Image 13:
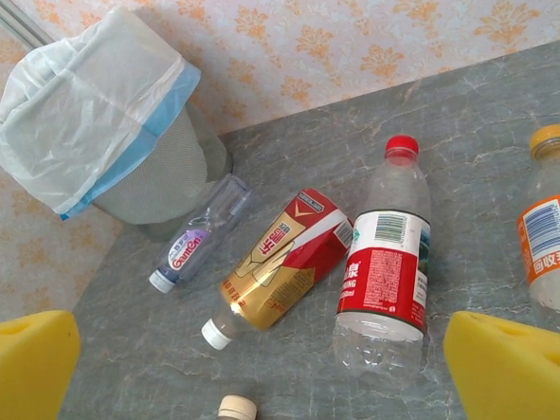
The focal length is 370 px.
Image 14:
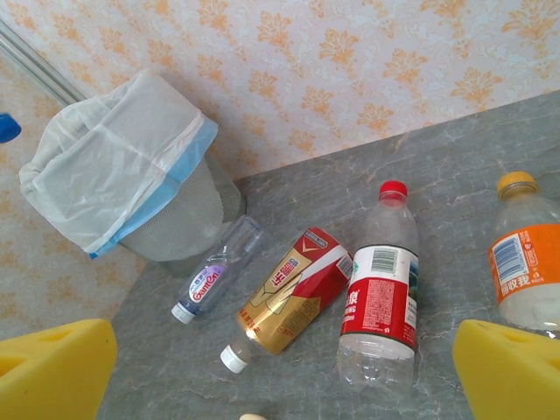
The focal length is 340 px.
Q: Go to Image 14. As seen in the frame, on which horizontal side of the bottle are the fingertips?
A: left
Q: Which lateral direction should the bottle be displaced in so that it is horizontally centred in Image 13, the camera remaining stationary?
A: left
